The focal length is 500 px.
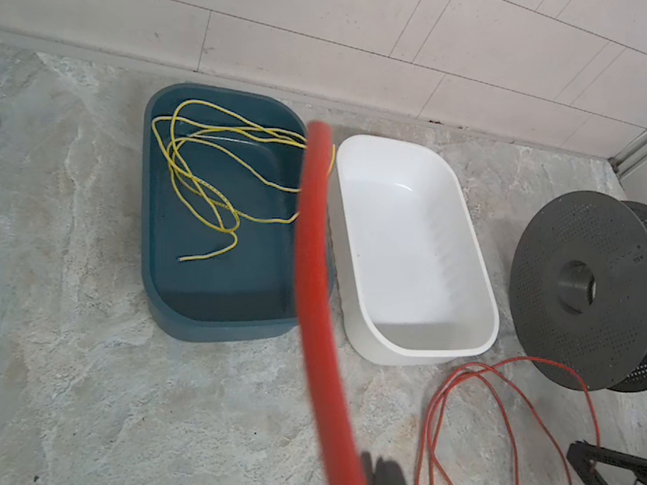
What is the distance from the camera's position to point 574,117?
81.3cm

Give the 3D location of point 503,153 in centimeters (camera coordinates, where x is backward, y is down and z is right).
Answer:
(-77.0, -13.3, 28.9)

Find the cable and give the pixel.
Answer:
[316, 260]

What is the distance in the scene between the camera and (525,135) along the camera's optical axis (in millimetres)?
840

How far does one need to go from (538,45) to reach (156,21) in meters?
0.507

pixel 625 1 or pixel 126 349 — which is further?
pixel 625 1

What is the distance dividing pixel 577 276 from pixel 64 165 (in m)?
0.536

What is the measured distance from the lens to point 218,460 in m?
0.424

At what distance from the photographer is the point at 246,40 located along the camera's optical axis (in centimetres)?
60.6

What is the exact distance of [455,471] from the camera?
1.620 ft

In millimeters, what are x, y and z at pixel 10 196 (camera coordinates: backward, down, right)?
(-458, -41, -271)

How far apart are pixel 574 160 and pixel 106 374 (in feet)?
2.558

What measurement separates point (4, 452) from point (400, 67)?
570 millimetres

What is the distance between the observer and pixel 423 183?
0.630 meters

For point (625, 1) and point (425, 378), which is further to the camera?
point (625, 1)

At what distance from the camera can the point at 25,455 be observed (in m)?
0.382

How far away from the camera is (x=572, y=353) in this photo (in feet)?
1.713

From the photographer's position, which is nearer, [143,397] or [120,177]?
[143,397]
